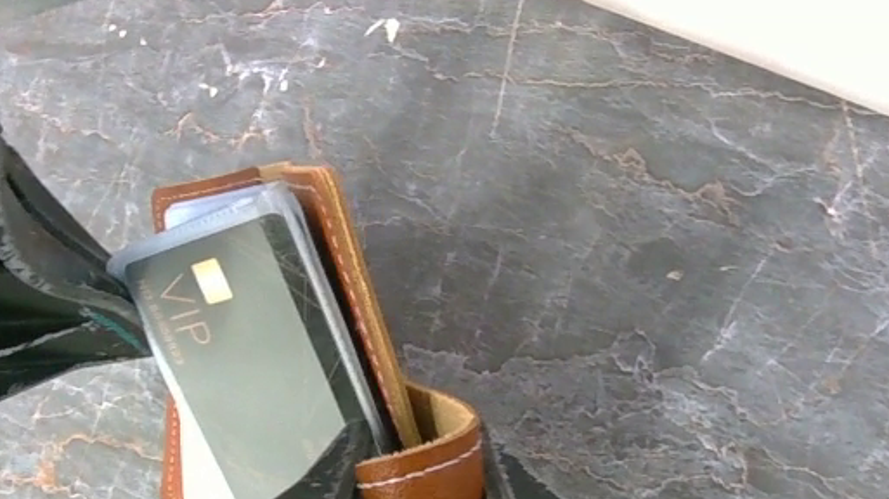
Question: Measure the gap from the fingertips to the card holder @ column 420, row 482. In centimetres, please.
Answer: 3.9cm, roughly.

